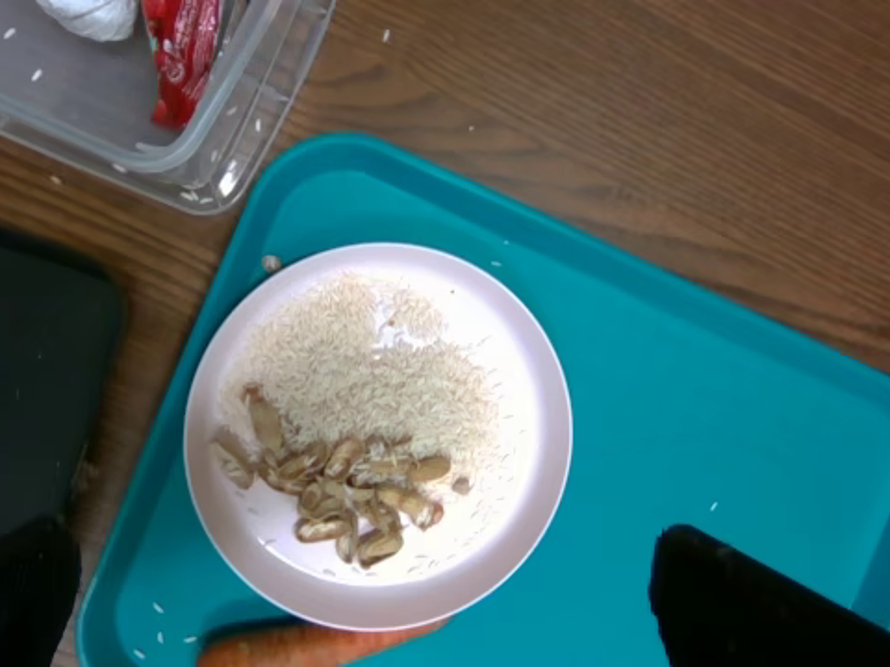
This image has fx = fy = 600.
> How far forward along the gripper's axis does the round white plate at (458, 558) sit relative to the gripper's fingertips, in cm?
15.4 cm
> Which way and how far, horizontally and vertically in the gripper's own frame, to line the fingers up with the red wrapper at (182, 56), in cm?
left by 7.6 cm and up by 6.7 cm
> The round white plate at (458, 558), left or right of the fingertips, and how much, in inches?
right by 1.9 in
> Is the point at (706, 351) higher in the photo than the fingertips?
yes
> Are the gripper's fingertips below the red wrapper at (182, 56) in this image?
yes
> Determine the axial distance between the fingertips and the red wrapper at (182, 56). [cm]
20.1 cm
